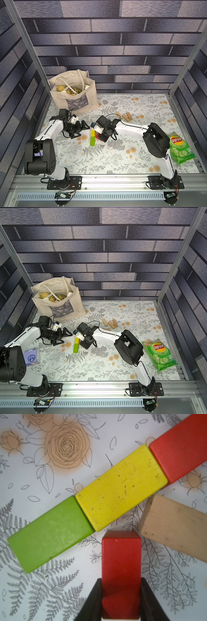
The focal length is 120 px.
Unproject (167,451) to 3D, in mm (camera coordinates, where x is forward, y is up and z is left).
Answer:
(73, 42, -43)

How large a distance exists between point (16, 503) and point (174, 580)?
17.3cm

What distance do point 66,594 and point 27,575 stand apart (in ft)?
0.145

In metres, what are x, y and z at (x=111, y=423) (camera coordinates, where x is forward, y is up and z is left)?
(0.108, 0.082, -0.008)

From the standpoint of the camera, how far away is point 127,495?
79mm

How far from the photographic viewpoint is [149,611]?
0.063 metres

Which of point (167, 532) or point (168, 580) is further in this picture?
point (168, 580)

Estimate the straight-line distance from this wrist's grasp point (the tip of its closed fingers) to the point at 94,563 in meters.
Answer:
0.034

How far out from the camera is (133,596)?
81 millimetres

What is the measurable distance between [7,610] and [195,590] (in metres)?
0.196

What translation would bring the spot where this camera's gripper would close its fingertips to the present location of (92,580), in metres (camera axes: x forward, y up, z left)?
(0.025, -0.008, 0.024)

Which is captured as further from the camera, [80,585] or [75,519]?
[80,585]

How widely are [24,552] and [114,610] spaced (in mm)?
79

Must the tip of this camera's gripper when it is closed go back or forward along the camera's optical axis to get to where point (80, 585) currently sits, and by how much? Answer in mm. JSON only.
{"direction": "forward", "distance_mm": 28}

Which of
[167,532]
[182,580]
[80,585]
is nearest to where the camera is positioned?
[167,532]

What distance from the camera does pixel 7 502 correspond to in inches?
5.24

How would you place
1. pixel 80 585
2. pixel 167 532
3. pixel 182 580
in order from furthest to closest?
pixel 80 585, pixel 182 580, pixel 167 532

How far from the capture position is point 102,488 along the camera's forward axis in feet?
0.270

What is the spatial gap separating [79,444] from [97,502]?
6.6 centimetres

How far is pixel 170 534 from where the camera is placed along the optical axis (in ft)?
0.248

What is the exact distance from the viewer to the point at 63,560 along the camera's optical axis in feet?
0.407

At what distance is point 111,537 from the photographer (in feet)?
0.274

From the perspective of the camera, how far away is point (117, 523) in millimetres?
112

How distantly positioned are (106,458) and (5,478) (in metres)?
0.105

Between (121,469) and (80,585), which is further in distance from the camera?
(80,585)

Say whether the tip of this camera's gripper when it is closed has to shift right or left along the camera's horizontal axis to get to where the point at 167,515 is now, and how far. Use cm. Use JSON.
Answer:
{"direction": "right", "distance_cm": 3.1}

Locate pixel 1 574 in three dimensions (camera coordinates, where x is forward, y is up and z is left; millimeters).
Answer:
(139, -56, 106)
